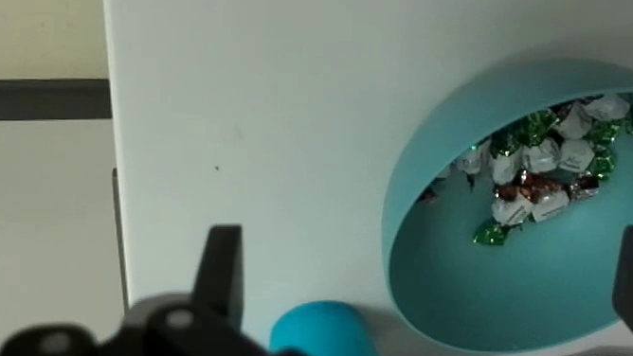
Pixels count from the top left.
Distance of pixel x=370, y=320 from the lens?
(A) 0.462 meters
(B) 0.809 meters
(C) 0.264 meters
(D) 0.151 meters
A
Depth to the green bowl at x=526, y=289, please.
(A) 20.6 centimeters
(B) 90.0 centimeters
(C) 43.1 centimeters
C
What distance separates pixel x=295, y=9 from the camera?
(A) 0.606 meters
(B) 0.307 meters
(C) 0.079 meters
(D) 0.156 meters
B
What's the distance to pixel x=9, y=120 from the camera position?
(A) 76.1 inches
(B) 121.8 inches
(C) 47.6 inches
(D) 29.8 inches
C
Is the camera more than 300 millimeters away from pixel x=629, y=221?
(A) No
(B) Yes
B
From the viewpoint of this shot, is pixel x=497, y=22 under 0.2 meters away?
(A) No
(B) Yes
A
